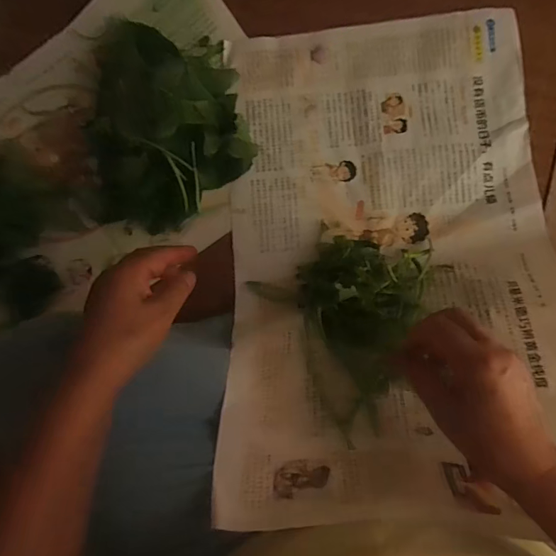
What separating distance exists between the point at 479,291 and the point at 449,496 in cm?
19.1

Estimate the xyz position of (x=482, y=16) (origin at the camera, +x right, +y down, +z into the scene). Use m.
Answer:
(0.235, -0.300, 0.476)

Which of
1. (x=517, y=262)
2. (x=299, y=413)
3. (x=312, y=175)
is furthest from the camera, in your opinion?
(x=312, y=175)

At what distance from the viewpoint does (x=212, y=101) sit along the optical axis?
49.0 cm

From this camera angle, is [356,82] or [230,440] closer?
[230,440]

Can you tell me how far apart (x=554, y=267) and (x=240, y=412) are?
1.088 ft

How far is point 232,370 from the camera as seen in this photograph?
38.8cm

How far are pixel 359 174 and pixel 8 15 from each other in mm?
565

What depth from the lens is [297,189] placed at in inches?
19.17

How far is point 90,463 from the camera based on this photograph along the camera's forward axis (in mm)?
295

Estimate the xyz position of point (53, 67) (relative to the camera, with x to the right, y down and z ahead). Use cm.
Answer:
(-29.6, -27.7, 54.7)

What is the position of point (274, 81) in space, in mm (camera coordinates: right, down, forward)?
(-4, -239, 503)

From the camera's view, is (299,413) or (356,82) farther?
(356,82)

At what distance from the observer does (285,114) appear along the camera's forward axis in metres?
0.497

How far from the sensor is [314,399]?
392 millimetres

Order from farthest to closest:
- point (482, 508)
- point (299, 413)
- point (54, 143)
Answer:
point (54, 143) → point (299, 413) → point (482, 508)

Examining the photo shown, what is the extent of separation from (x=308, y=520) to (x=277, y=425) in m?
0.079

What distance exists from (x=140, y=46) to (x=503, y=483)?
0.578m

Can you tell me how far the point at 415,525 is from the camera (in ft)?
0.978

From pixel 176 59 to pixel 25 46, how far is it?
11.61 inches

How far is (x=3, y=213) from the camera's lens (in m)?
0.503

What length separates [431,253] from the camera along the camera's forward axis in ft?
1.484

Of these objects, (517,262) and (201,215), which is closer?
(517,262)
